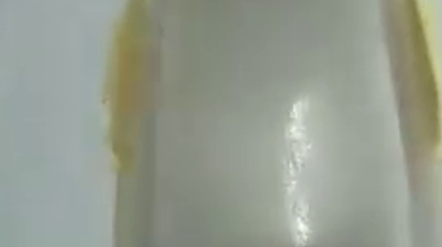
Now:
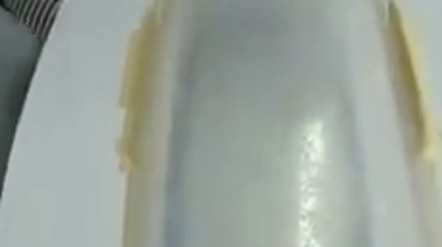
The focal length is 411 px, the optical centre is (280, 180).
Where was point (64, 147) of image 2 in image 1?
out of view
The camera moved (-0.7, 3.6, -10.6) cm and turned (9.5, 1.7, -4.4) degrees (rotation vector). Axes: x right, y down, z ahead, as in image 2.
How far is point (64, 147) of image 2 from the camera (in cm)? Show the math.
In image 1: out of view, so can't triangulate
Depth by eye ~ 24.0 cm
